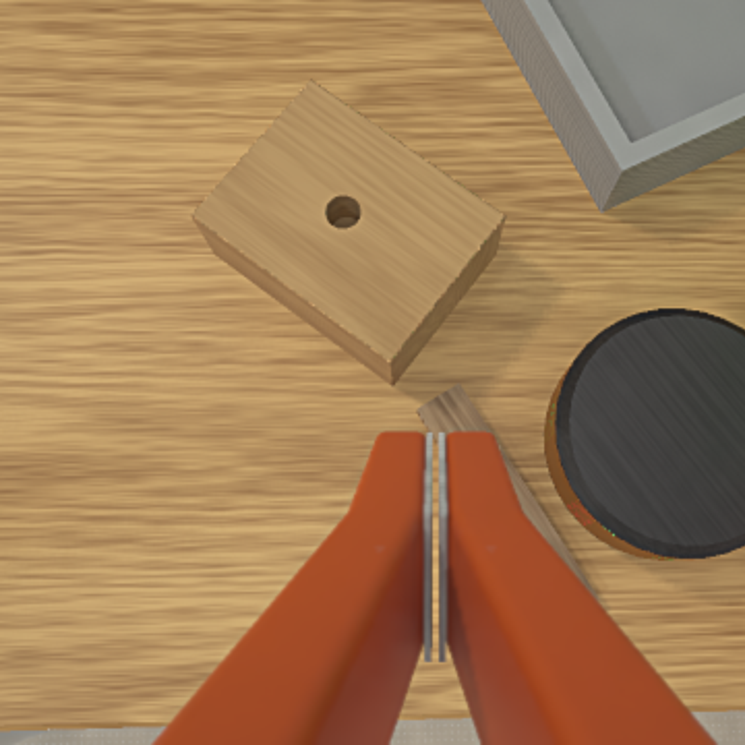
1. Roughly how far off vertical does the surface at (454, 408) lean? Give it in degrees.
90
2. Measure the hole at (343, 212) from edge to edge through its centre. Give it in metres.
0.012
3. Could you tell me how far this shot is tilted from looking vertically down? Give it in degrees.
14
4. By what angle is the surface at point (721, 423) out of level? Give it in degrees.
0
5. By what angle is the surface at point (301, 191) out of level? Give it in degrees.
0
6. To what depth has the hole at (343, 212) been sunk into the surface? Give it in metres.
0.018
